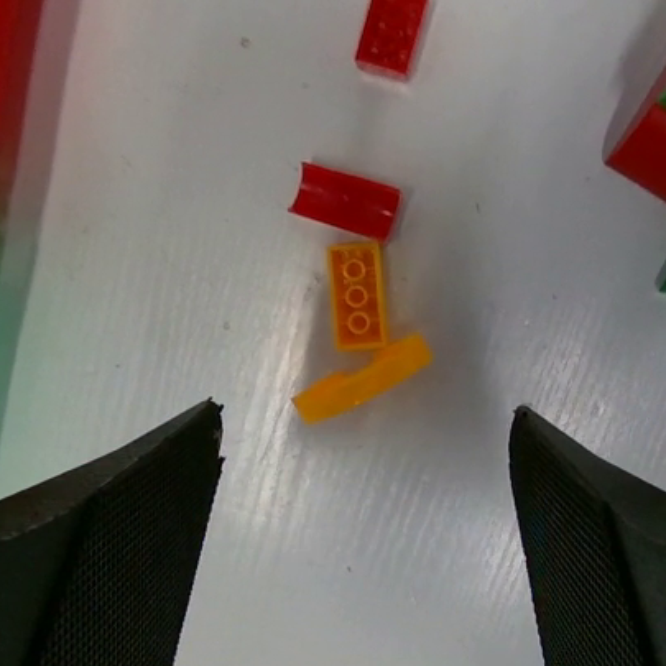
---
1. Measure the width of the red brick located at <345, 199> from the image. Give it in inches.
0.6 inches.
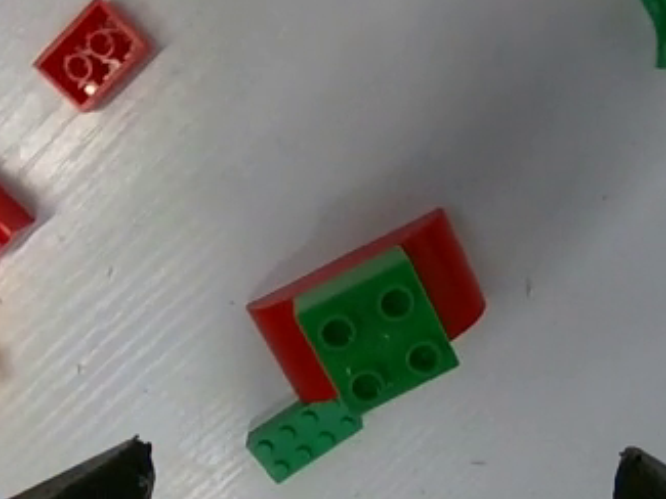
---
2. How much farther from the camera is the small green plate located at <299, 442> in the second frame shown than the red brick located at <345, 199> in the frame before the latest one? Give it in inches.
1.9 inches.
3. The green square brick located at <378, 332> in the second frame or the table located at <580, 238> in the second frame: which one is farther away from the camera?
The table.
